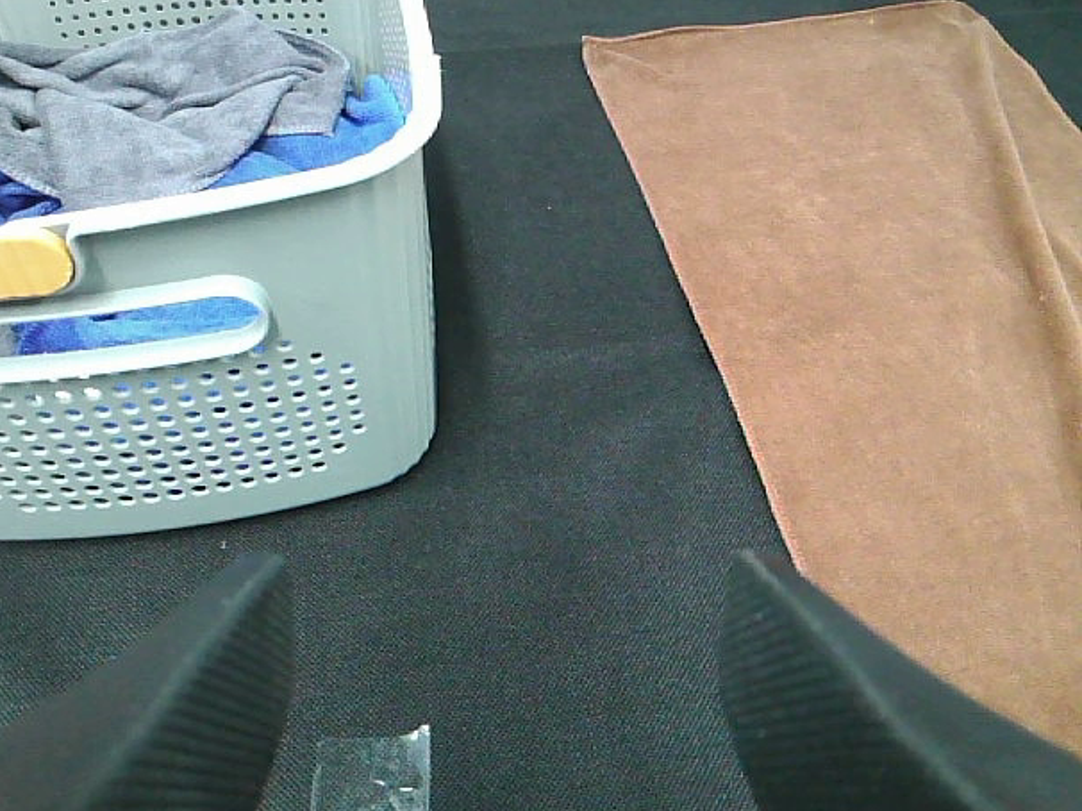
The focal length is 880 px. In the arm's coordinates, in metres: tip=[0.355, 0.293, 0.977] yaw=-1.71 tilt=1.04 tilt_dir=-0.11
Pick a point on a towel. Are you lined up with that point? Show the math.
Towel: pixel (886, 338)
Spot straight below the gripper: below the image
Gap right in the image ≈ 0.206 m
Gap up in the image ≈ 0.275 m
Image right, in the arm's axes = (cos(yaw), sin(yaw)) = (cos(-1.71), sin(-1.71)) = (-0.139, -0.990)
Image up, in the arm's axes = (-sin(yaw), cos(yaw)) = (0.990, -0.139)
Move = gap right · image right + gap up · image up = 0.206 · (-0.139, -0.990) + 0.275 · (0.990, -0.139) = (0.244, -0.242) m
New position = tip + move = (0.355, 0.293) + (0.244, -0.242) = (0.599, 0.051) m
Length of the move = √(0.244² + (-0.242)²) = 0.344 m
Lined up (within 0.02 m)? 0.344 ≥ 0.02, so no
